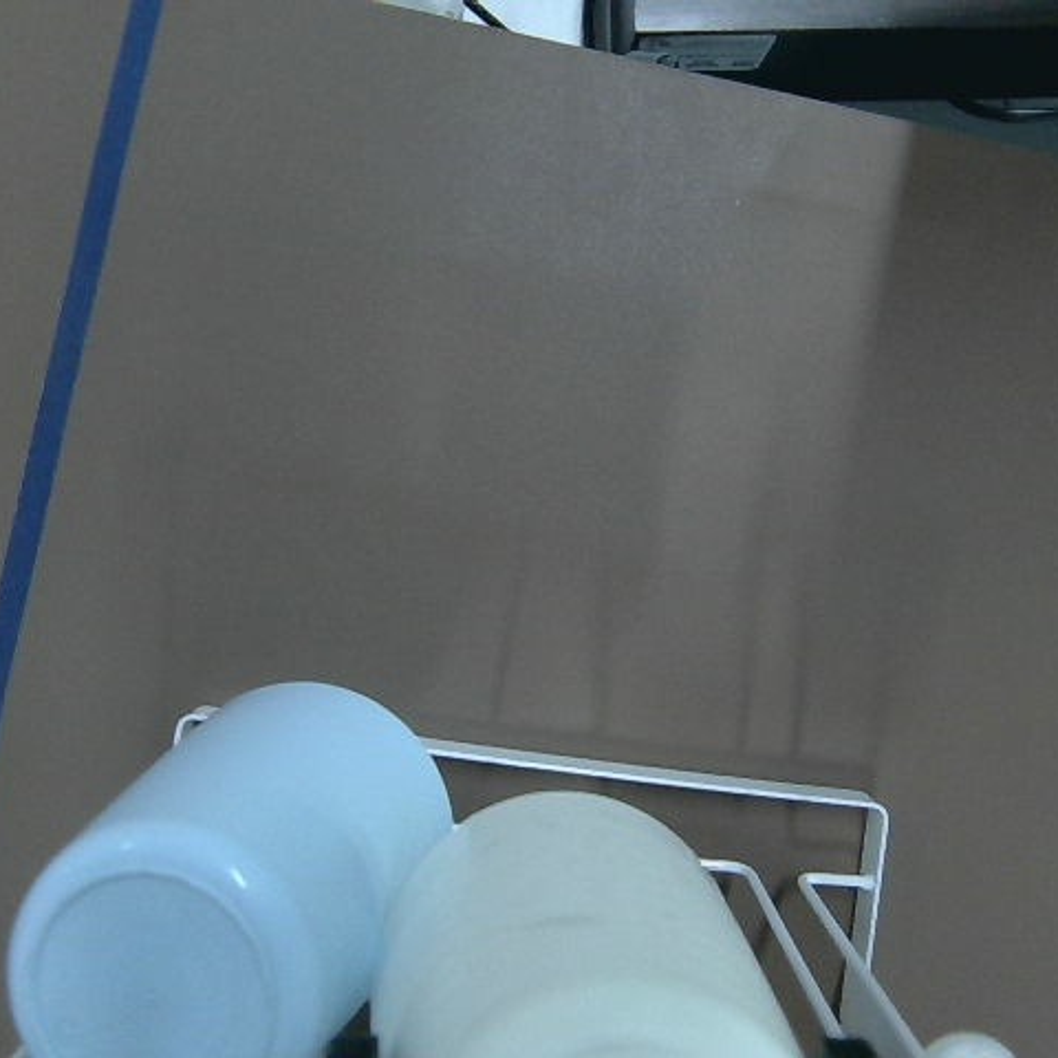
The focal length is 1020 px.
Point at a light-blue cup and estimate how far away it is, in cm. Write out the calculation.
Location: (210, 920)
Edge pixels: (121, 793), (347, 1019)
Apparent span = √((347 - 121)² + (1019 - 793)²) = 320 px
True span ≈ 5.9 cm
Depth = focal length × true span / apparent span = 1020 × 5.9 / 320 = 18.8 cm
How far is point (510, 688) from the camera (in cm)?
33.6
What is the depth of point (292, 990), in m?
0.176
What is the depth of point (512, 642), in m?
0.336
